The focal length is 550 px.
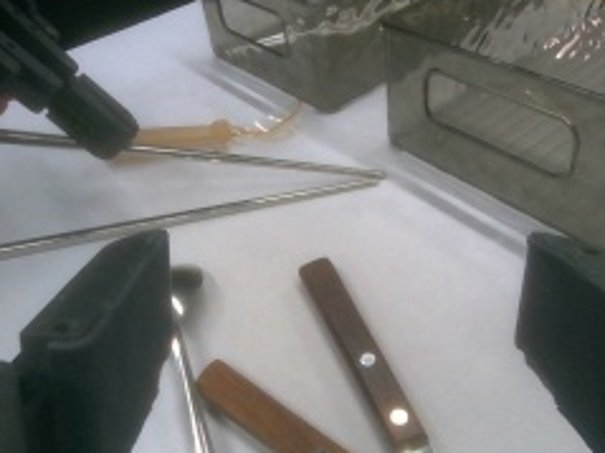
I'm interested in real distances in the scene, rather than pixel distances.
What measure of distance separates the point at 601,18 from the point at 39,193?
0.42m

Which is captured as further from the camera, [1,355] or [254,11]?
[254,11]

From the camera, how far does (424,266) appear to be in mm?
261

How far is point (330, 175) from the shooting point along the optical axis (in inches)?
12.73

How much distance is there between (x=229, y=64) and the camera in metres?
0.45

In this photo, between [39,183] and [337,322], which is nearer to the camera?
[337,322]

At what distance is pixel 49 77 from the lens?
0.857 ft

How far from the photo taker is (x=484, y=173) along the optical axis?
283 mm

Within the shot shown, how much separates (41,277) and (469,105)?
27.3 cm

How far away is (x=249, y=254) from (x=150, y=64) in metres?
0.26

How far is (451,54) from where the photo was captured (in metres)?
0.26

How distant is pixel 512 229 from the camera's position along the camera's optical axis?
273 mm

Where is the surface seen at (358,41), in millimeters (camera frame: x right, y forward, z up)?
(36, 354, 119)

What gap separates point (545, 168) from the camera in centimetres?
25.2

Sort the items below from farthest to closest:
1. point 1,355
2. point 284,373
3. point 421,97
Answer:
point 421,97, point 1,355, point 284,373

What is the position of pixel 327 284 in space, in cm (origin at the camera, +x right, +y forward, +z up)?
(1.1, 24.7, -2.6)

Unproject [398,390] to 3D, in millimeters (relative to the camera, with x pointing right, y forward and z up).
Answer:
(36, 206, -61)

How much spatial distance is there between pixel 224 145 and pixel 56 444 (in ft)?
0.99

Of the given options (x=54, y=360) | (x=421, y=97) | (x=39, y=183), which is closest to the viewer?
(x=54, y=360)

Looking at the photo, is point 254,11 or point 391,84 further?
point 254,11

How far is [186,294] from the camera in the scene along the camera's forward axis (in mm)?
257

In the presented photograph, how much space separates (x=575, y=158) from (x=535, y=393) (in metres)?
0.10
